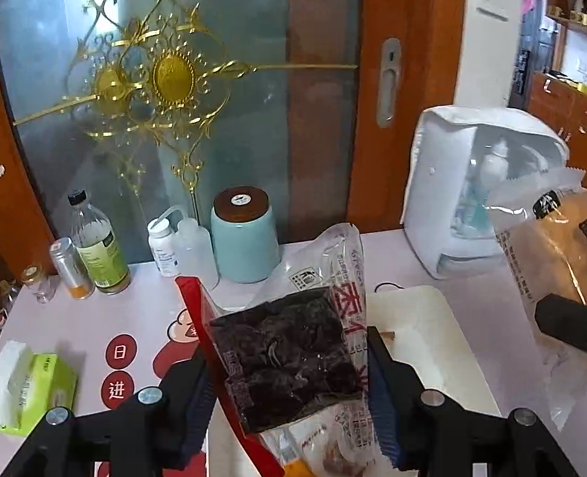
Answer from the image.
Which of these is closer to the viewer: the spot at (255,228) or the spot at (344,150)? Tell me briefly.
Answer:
Should be the spot at (255,228).
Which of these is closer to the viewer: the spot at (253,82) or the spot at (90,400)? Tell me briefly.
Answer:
Should be the spot at (90,400).
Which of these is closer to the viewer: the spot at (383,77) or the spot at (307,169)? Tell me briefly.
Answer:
Should be the spot at (383,77).
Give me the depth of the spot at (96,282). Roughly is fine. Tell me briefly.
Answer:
Close to 493 millimeters.
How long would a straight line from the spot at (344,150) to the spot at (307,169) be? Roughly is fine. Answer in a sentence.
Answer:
The distance is about 78 millimeters.
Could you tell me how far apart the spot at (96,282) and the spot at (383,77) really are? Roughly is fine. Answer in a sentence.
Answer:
That's roughly 605 millimeters.
